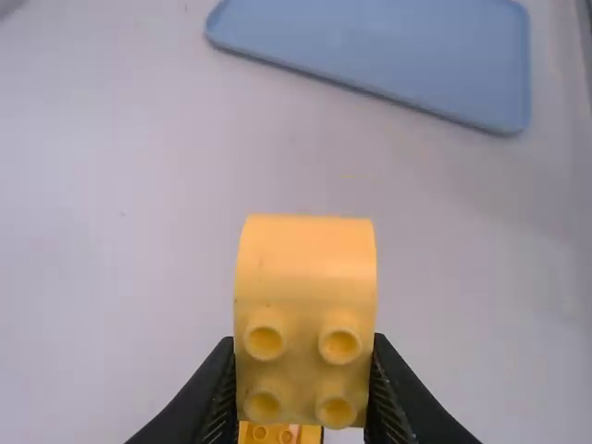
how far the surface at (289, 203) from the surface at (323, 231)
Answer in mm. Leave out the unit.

242

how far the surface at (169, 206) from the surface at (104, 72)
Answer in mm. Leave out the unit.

191

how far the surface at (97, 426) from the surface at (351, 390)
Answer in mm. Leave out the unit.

226

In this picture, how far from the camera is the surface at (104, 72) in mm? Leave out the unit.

386

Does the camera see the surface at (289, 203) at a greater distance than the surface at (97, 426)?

yes

